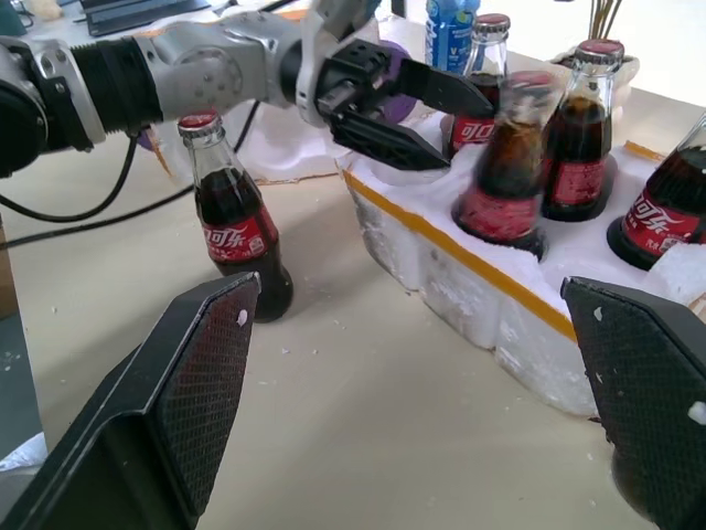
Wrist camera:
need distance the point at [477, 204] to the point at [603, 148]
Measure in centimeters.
~10.3 centimeters
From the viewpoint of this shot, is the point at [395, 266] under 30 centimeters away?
no
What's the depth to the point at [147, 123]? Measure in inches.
~11.3 inches
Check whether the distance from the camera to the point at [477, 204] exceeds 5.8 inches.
yes
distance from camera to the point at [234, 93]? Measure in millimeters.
~302 millimeters
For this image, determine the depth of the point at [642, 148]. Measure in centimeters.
~32.1 centimeters
